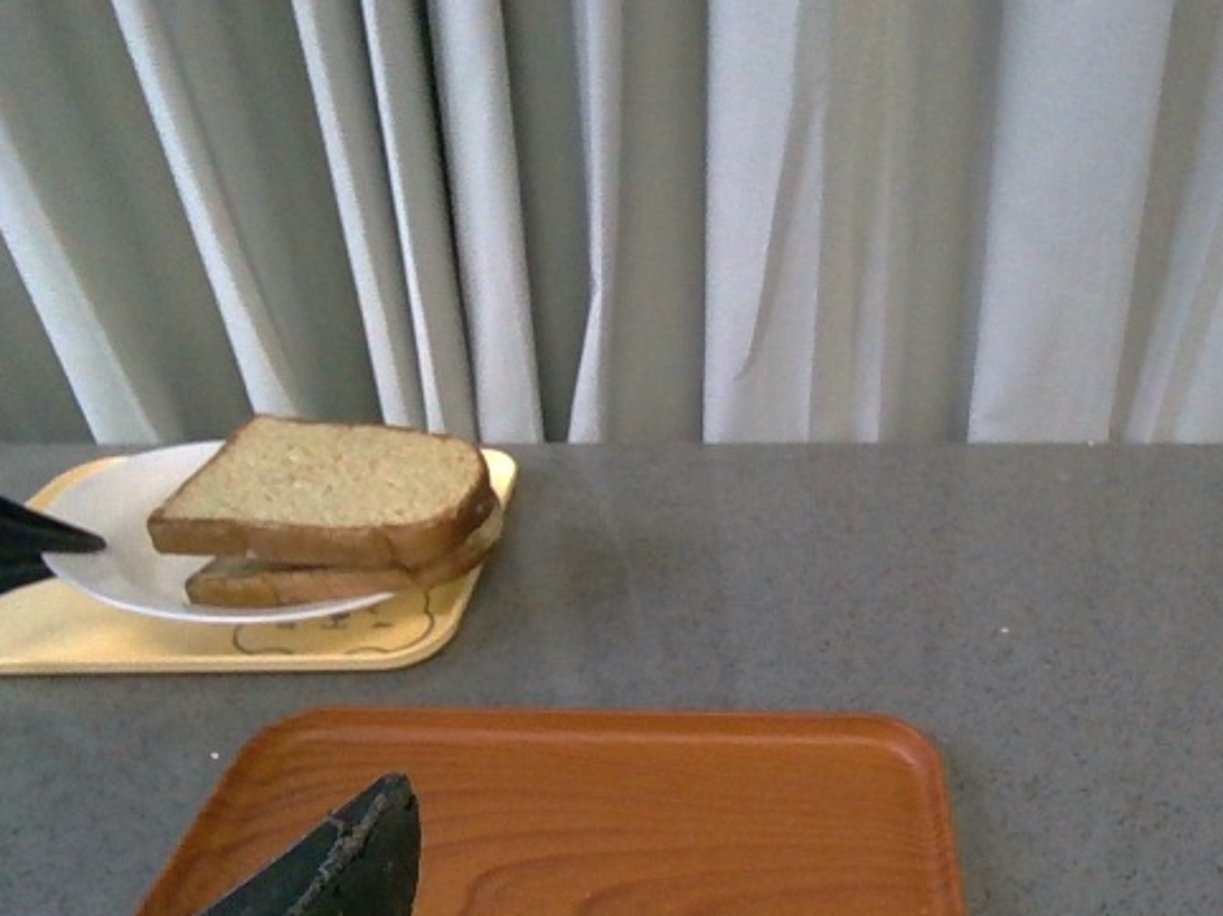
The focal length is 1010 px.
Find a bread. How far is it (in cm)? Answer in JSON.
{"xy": [310, 493], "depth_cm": 50.3}
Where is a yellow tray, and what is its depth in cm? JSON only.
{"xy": [39, 630], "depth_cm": 53.9}
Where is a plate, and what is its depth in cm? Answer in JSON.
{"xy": [107, 503], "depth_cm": 58.9}
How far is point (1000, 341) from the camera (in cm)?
65.5
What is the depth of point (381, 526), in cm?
47.6
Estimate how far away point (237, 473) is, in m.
0.524
